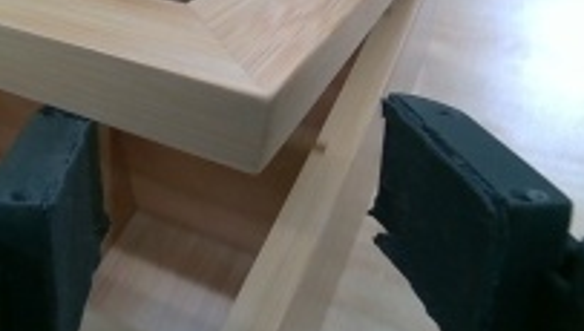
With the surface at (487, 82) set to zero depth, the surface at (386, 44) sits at -11.7 cm.
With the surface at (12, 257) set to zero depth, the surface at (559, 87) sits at 23.9 cm.
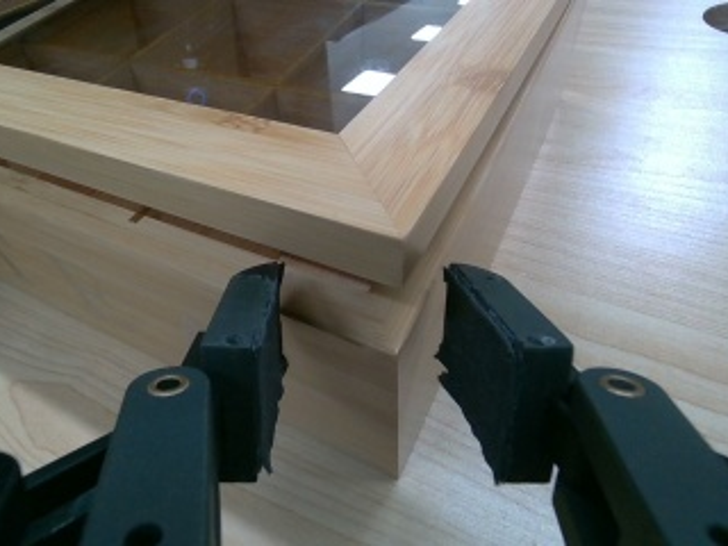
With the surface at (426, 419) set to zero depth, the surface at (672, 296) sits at 2.7 cm.
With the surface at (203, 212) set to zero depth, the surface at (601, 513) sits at -2.7 cm.
